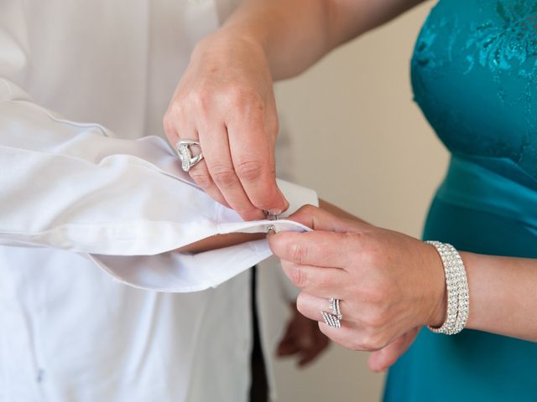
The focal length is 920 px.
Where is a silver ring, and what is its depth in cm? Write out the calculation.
Location: (188, 153)
Edges: (185, 140), (190, 169)
Size in the image = √((190 - 185)² + (169 - 140)²) = 29 px
Real size ≈ 2.0 cm
Distance = focal length · real size / size in the image = 920 · 2.0 / 29 = 63.4 cm
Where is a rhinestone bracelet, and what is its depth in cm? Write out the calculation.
Location: (453, 290)
Edges: (450, 244), (456, 332)
Size in the image = √((456 - 450)² + (332 - 244)²) = 88 px
Real size ≈ 6.1 cm
Distance = focal length · real size / size in the image = 920 · 6.1 / 88 = 63.8 cm
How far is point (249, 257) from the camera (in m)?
0.643
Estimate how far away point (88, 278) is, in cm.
74.9
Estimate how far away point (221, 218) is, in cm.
64.0
